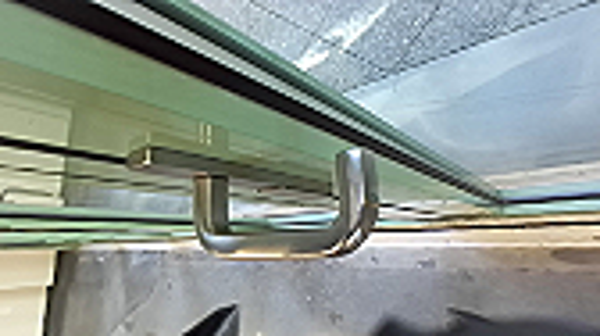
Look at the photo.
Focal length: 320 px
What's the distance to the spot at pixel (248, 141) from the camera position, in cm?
The spot at pixel (248, 141) has a depth from the camera of 23.3cm.
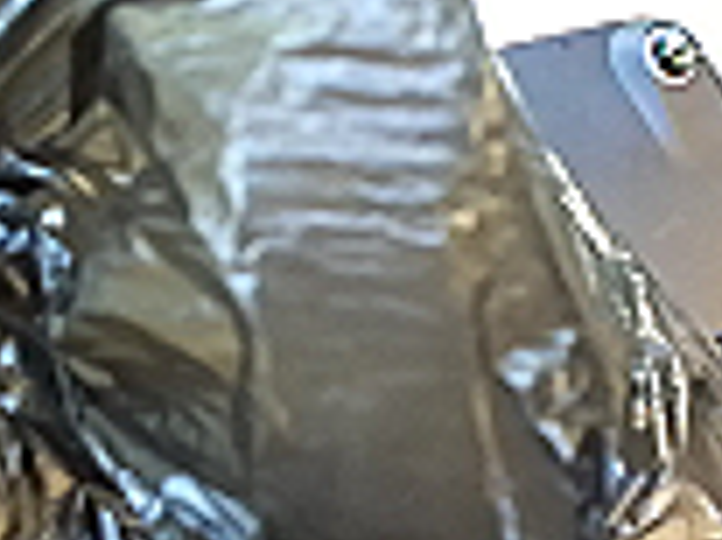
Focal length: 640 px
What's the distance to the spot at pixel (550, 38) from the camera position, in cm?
The spot at pixel (550, 38) has a depth from the camera of 56.1cm.
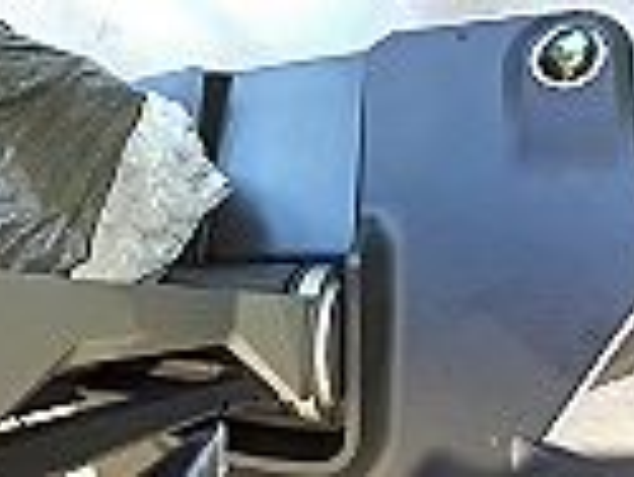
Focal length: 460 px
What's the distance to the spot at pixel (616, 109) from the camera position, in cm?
The spot at pixel (616, 109) has a depth from the camera of 37.4cm.
